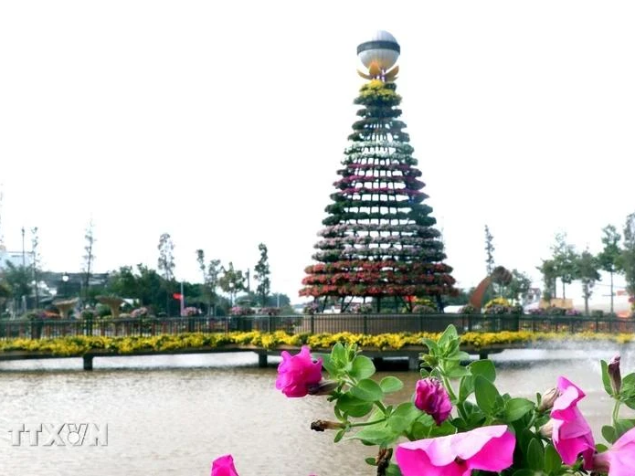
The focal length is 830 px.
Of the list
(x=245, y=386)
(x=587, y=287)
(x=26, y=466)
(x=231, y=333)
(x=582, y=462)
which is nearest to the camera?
(x=582, y=462)

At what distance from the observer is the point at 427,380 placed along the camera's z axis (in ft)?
4.85

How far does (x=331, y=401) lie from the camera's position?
172cm

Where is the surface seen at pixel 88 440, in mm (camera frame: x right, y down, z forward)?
(-3357, 2970, 12173)

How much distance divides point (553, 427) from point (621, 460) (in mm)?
119

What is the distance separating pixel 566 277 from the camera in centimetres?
6259

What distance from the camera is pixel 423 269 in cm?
2710

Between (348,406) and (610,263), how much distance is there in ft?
205

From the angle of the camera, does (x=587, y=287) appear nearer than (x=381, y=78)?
No

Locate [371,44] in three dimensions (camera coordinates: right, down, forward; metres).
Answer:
(1.87, -6.73, 28.74)

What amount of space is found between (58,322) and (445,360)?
25192 millimetres

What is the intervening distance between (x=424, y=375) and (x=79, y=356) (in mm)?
23844

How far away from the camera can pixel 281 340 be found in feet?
78.4

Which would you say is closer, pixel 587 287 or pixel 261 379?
pixel 261 379

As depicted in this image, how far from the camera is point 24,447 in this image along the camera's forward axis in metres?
11.6

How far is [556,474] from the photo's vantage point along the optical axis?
55.1 inches

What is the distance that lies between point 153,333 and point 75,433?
1274 cm

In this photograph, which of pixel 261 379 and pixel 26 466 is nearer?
pixel 26 466

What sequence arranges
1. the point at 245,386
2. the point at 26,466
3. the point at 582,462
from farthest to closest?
the point at 245,386 → the point at 26,466 → the point at 582,462

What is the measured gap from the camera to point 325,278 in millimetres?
27202

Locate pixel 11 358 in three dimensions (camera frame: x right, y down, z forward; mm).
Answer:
(-8905, 3509, 24219)

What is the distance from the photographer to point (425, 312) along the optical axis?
24.8m

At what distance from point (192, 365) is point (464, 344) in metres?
8.79
